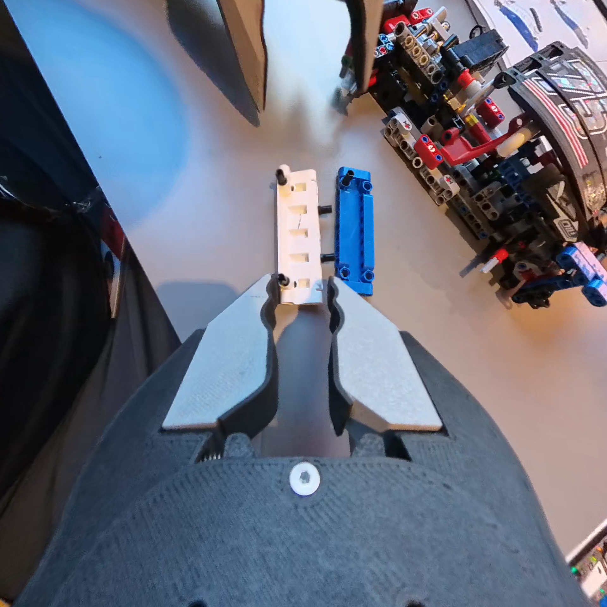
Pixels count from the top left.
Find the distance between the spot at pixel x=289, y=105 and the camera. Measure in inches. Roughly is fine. 7 in from the camera.
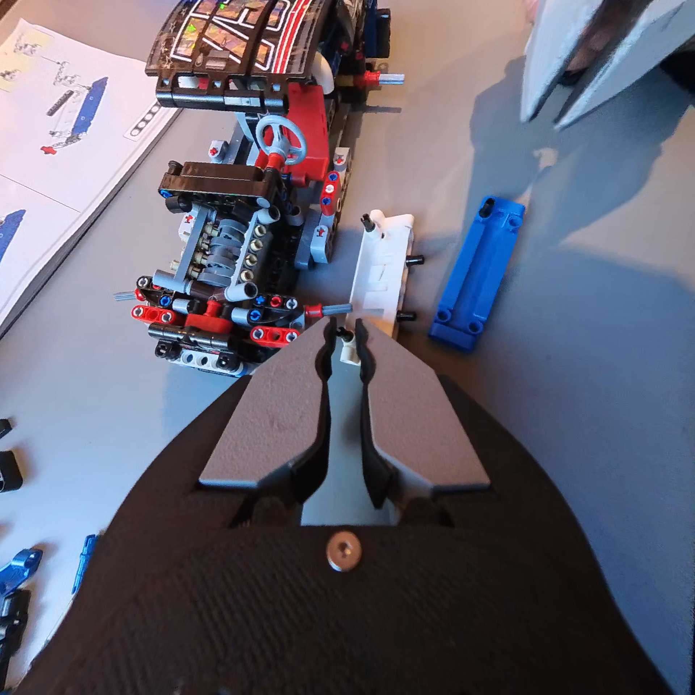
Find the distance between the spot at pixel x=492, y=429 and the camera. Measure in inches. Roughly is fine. 3 in from the camera.
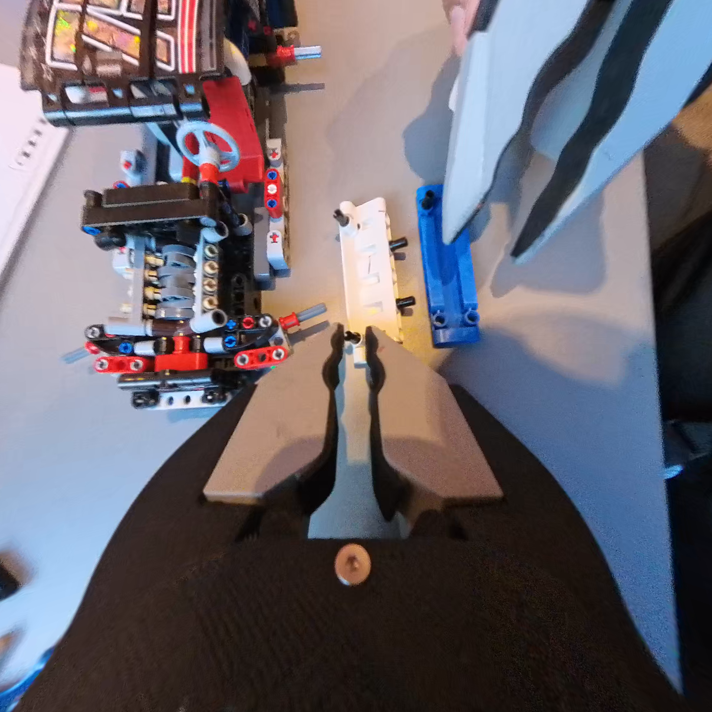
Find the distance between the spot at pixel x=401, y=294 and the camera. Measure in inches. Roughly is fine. 6 in from the camera.
